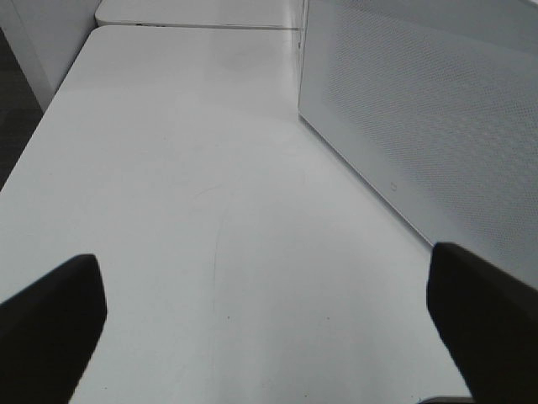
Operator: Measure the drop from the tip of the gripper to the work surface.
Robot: 9.9 inches.
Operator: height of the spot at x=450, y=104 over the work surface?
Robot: 6.0 inches.
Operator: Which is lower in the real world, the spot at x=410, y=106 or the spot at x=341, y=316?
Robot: The spot at x=341, y=316.
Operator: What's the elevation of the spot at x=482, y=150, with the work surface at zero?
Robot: 5.3 inches.
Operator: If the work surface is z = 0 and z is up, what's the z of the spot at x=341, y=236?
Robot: 0.0 inches.
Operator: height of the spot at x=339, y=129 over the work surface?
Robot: 1.5 inches.
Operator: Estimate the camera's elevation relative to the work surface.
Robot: 14.3 inches.
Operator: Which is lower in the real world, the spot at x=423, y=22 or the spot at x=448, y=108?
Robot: The spot at x=448, y=108.
